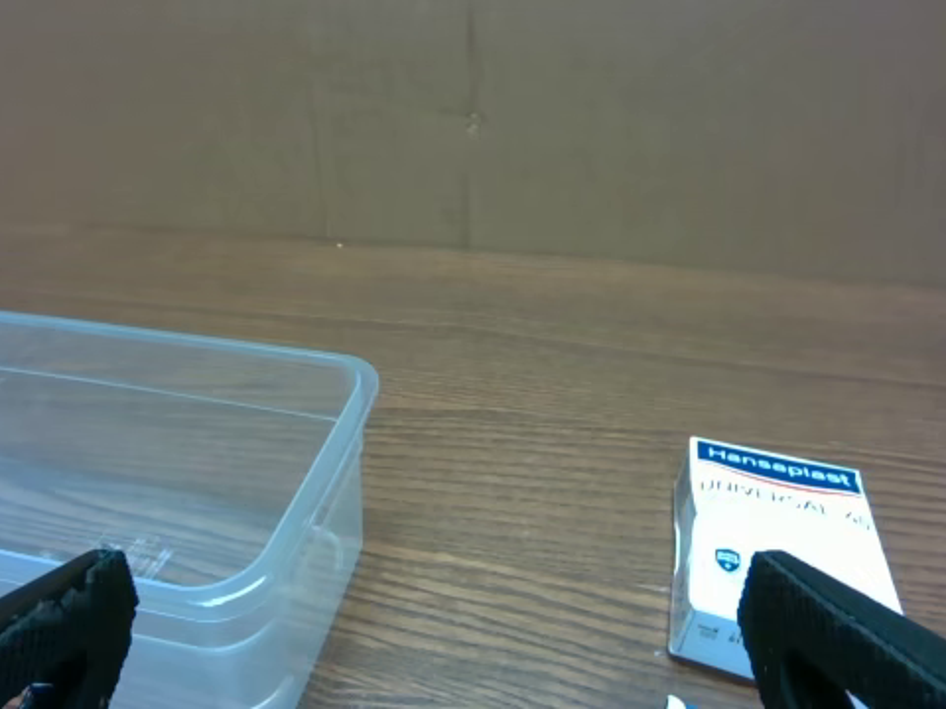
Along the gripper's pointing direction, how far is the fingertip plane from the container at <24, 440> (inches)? The container at <24, 440>: 9.2 in.
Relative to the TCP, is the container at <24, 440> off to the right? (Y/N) N
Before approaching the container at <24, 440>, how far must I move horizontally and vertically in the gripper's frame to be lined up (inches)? Go 9.1 in to the left and 4.9 in down.
